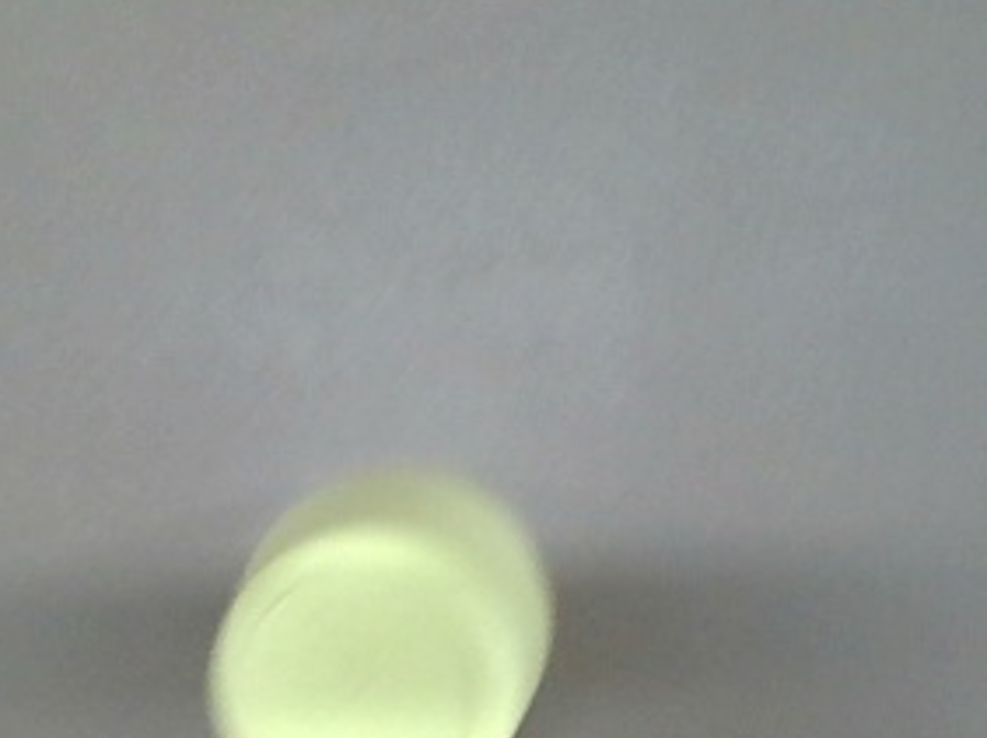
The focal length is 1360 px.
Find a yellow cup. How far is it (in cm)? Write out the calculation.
Position in the image: (383, 645)
Endpoints: (241, 590), (522, 715)
Size in the image = √((522 - 241)² + (715 - 590)²) = 308 px
Actual size ≈ 5.6 cm
Depth = focal length × actual size / size in the image = 1360 × 5.6 / 308 = 24.7 cm
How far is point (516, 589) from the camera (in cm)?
27.9
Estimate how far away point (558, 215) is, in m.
0.318
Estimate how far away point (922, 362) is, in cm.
31.6
